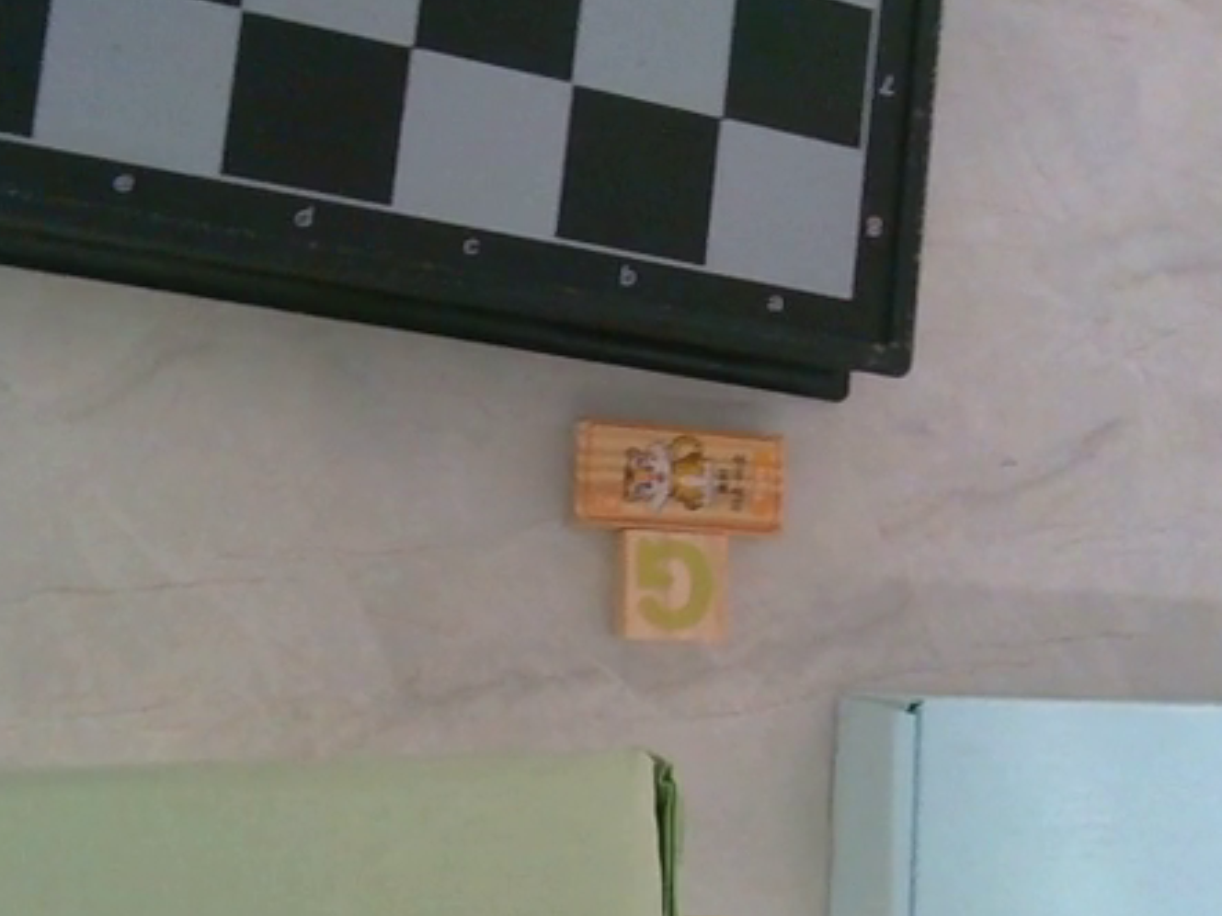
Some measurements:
### Direction check: does moving the pale blue box at pixel (1115, 881) to the wooden block at pixel (660, 478) mean going left or right in the image?
left

### Hey, the place where the pale blue box at pixel (1115, 881) is: how would the chessboard at pixel (580, 128) have to move to get there, in the camera's left/right, up/down and forward/back? Use centimetres. Roughly is fine. Use signs: + is right and up and forward.
[+15, -20, +3]

### Is the wooden block at pixel (660, 478) more than 6 centimetres in width? (yes/no)
no

